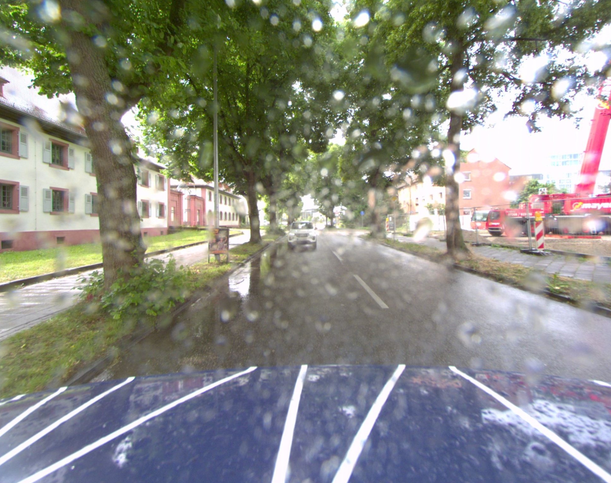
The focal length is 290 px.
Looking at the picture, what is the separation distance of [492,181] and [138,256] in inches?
2001

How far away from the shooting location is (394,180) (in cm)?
2187

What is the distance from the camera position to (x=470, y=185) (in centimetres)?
4362

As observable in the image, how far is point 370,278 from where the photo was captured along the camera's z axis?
8112 mm

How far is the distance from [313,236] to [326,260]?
4.42m

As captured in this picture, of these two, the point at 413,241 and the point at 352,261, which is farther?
the point at 413,241

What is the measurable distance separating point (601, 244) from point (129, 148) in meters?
28.7

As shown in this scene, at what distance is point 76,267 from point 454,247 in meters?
12.4

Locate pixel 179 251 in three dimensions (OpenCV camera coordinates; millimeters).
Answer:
(-6258, 465, 14417)

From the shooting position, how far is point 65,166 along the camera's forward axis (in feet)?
59.5

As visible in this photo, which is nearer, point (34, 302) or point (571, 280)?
point (34, 302)

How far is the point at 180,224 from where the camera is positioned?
35.6 meters

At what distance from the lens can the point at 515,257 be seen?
10.9 m

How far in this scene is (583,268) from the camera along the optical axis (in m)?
8.58

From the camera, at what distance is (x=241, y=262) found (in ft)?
35.6

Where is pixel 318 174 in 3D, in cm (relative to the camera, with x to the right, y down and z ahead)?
(220, -1188, 5039)

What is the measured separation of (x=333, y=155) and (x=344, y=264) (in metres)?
47.3

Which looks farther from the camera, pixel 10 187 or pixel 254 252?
pixel 10 187

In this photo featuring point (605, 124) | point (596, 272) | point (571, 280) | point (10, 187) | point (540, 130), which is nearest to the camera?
point (571, 280)

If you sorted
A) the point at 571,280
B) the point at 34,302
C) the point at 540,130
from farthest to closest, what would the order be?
the point at 540,130 → the point at 571,280 → the point at 34,302

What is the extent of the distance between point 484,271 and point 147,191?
2861cm

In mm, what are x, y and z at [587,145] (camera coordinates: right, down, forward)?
(26194, -8904, 26370)

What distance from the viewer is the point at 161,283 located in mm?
4819
